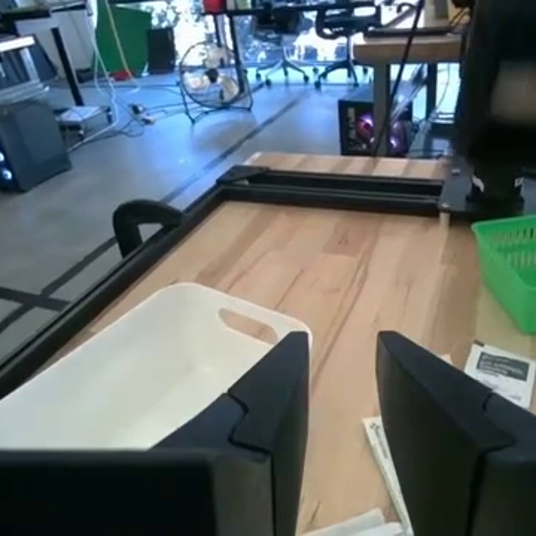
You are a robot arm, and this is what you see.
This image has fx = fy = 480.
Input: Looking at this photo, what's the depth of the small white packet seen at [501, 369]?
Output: 15.1 inches.
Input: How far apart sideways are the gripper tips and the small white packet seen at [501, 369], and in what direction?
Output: Right 5.8 inches.
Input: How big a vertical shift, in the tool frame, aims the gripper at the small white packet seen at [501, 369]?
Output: Down 5.8 inches.
